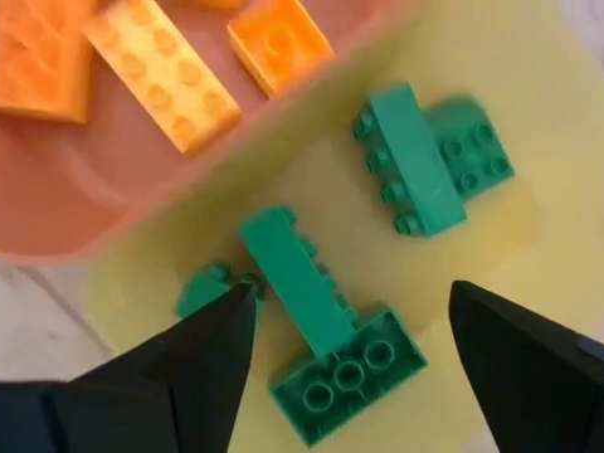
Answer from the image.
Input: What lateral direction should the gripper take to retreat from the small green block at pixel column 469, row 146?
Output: left
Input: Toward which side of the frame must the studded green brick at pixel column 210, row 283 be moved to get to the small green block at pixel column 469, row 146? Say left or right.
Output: right
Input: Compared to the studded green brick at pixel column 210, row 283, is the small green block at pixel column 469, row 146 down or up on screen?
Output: up
